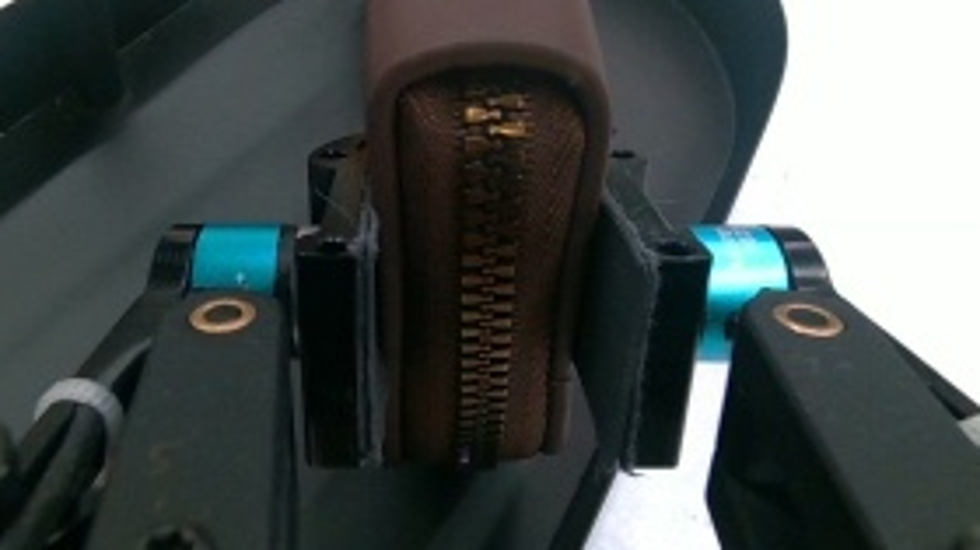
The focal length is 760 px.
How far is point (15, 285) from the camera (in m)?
0.157
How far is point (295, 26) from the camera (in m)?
0.216
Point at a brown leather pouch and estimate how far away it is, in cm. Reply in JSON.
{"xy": [488, 96], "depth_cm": 7.7}
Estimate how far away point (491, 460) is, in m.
0.099
